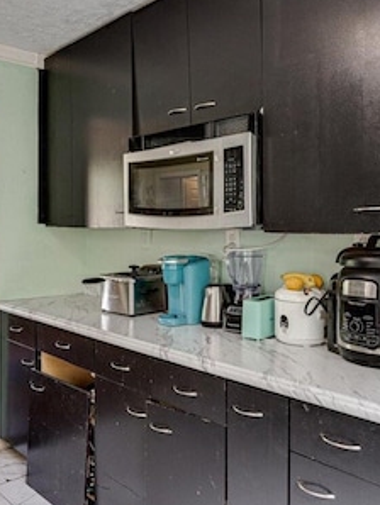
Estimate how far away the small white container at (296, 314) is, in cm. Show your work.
Edge pixels: (299, 290), (299, 346)
Real size ≈ 20.5 cm
Apparent size = 346 − 290 = 56 px
Focal length ≈ 490 px
Depth = focal length × real size ÷ apparent size = 490 × 20.5 ÷ 56 = 179.4 cm
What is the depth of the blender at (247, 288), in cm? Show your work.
Edge pixels: (239, 247), (239, 329)
Real size ≈ 38.2 cm
Apparent size = 329 − 247 = 82 px
Depth = focal length × real size ÷ apparent size = 490 × 38.2 ÷ 82 = 228.3 cm
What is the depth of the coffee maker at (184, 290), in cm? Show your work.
Edge pixels: (184, 255), (184, 325)
Real size ≈ 32.1 cm
Apparent size = 325 − 255 = 70 px
Depth = focal length × real size ÷ apparent size = 490 × 32.1 ÷ 70 = 224.7 cm
